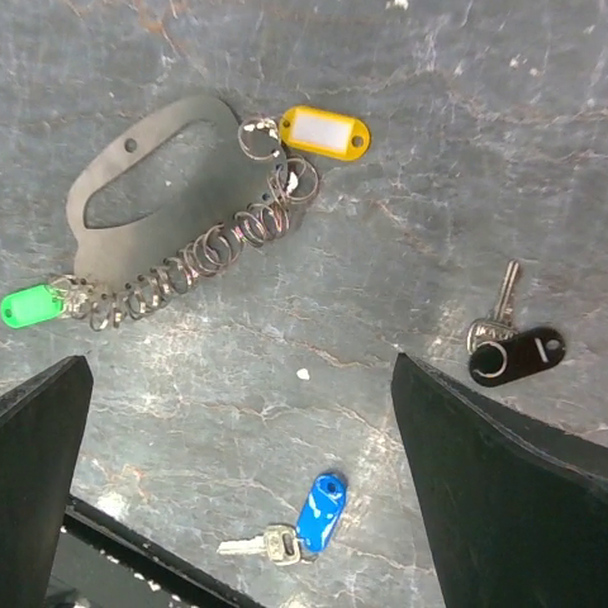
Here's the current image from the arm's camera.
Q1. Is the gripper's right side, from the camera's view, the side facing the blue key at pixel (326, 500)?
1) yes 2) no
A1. 1) yes

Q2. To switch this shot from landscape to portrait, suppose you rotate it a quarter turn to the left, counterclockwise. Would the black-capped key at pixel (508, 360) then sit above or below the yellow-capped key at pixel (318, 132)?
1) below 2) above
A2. 2) above

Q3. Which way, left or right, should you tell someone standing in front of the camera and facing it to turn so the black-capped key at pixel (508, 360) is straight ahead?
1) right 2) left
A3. 2) left

